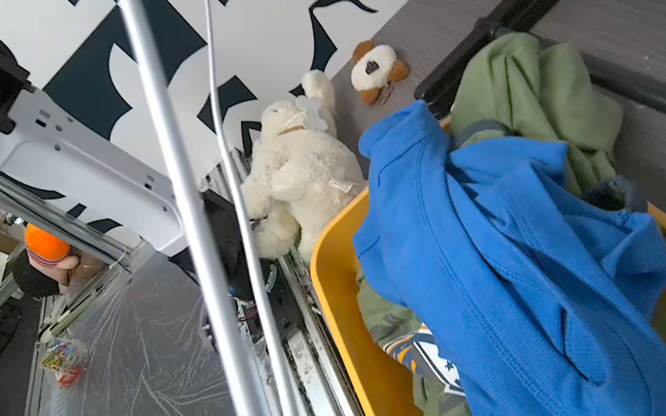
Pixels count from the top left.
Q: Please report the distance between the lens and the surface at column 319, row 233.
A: 52 centimeters
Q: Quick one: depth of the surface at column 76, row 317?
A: 84 centimeters
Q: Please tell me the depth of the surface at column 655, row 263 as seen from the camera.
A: 24 centimeters
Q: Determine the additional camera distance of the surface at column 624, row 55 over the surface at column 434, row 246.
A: 16 centimeters
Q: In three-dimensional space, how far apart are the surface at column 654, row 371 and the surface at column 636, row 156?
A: 27 centimeters
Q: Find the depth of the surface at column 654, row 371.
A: 18 centimeters
